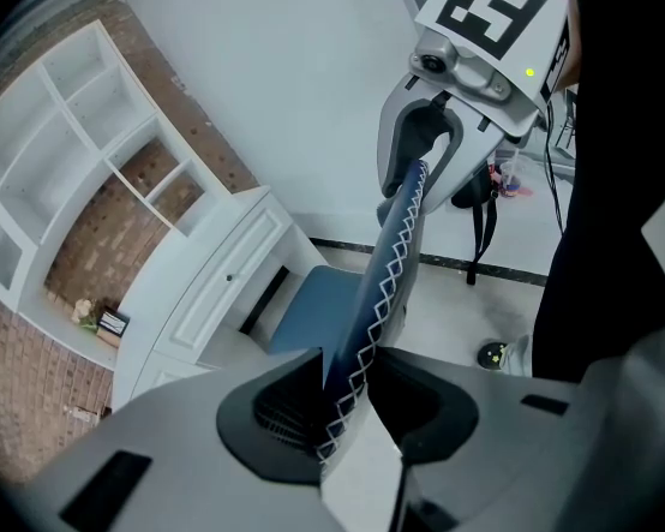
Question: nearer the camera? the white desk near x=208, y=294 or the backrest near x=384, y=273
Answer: the backrest

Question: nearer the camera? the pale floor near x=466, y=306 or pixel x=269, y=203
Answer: pixel x=269, y=203

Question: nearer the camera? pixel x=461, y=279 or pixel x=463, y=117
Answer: pixel x=463, y=117

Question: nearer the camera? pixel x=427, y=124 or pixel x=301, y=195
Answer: pixel x=427, y=124

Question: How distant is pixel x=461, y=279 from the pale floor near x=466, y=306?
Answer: 5.8 inches

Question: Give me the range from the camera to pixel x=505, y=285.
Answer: 25.9 inches

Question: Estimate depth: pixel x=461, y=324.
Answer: 27.0 inches

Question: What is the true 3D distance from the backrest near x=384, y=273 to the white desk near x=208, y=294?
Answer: 21.8 inches

